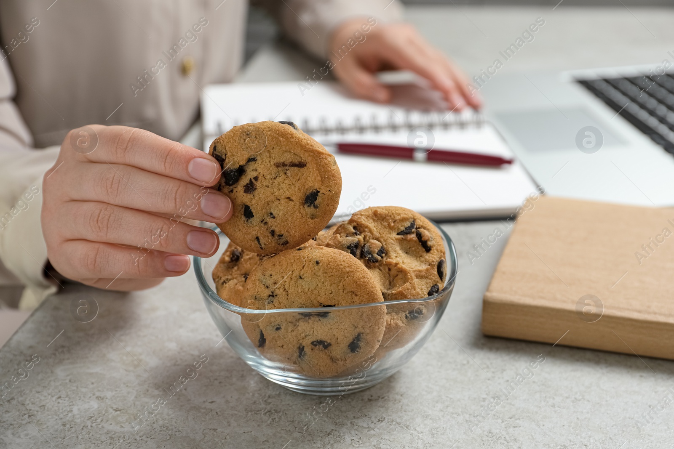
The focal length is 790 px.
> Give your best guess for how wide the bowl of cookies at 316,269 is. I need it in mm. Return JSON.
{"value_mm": 120}
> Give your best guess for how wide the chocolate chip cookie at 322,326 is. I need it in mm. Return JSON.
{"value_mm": 59}
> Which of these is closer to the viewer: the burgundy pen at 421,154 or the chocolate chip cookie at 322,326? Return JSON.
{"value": "chocolate chip cookie"}
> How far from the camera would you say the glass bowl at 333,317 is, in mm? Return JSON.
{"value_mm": 314}
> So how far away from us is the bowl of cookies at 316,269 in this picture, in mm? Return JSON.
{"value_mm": 317}
